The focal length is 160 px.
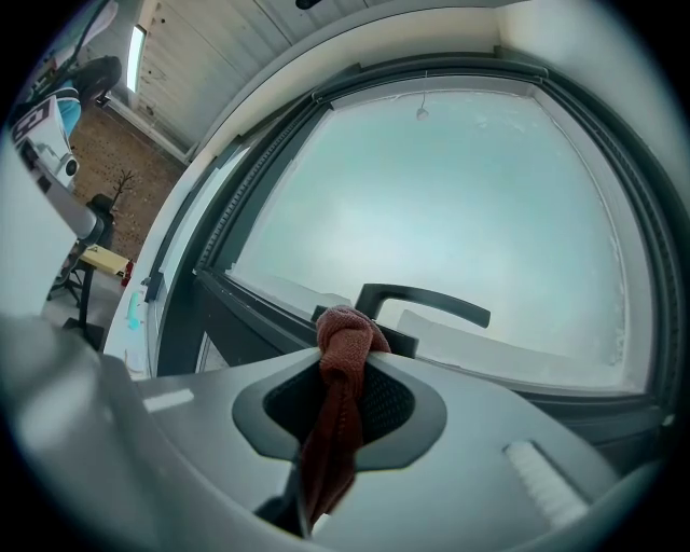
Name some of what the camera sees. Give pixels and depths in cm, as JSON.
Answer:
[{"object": "handle", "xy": [429, 298], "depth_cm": 13.5}, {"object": "cloth", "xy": [342, 371], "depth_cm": 7.7}]

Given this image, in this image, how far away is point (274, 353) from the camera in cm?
15.4

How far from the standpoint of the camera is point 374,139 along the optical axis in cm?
32.4

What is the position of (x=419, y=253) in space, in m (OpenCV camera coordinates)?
(0.094, -0.022, 0.194)

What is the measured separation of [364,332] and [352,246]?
0.543 ft

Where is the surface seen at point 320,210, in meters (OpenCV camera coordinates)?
(-0.047, -0.118, 0.303)

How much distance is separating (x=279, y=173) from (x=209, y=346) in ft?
1.847

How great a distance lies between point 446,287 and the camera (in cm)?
16.7

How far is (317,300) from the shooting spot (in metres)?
0.230

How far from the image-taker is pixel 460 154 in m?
0.213

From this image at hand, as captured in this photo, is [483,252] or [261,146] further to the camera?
[261,146]

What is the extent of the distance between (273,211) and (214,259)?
0.192 metres

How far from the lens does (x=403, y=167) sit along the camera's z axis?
25.5 centimetres

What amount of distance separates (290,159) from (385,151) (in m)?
0.322

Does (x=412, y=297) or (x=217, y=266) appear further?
(x=217, y=266)

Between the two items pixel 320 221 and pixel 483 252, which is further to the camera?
pixel 320 221

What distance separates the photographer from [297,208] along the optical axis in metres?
0.343

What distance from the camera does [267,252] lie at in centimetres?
33.2
